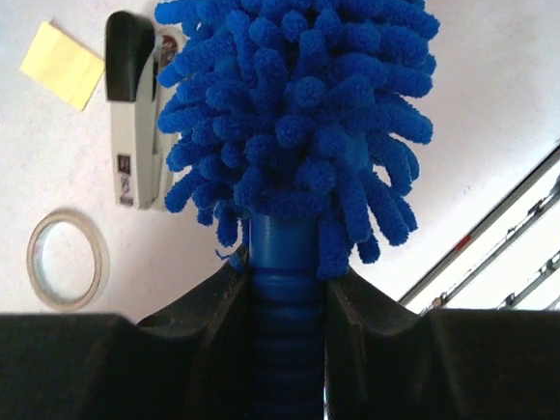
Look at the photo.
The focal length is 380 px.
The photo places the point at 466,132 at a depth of 25 cm.
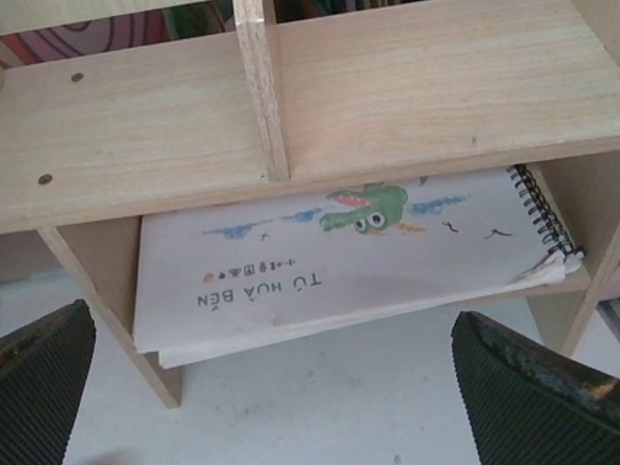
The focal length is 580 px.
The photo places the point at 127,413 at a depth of 48 cm.
